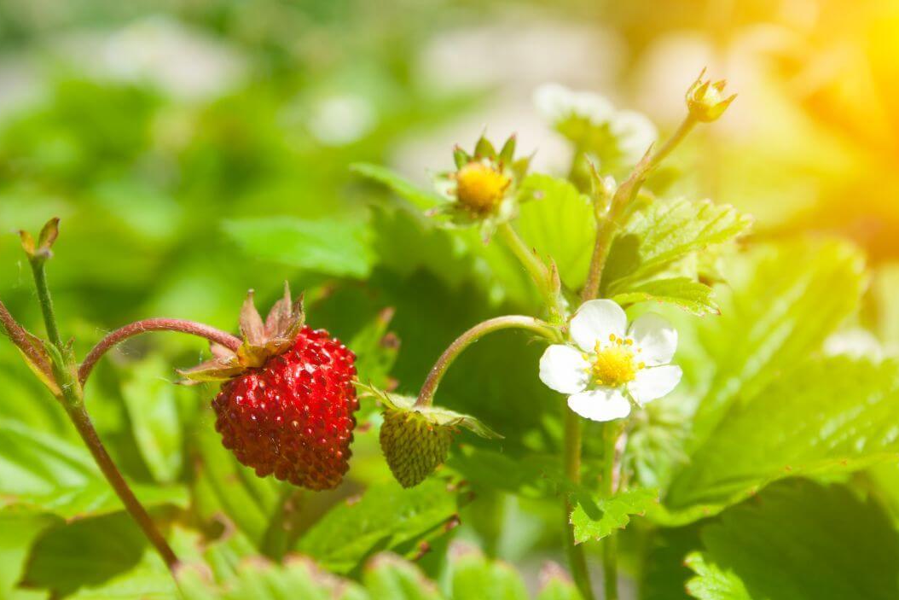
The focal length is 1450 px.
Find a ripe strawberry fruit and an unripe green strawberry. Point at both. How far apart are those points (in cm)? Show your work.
Ripe strawberry fruit: at (285, 397), depth ≈ 14.7 cm
Unripe green strawberry: at (418, 434), depth ≈ 14.5 cm
Offset in the image plane ≈ 1.4 cm
Depth offset = 14.7 − 14.5 = 0.2 cm
Straight-line distance = √(offset in the image plane² + depth offset²) = √(1.4² + 0.2²) = 1.4 cm
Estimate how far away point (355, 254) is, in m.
0.18
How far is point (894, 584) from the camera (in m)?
0.16
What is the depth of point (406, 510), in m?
0.16
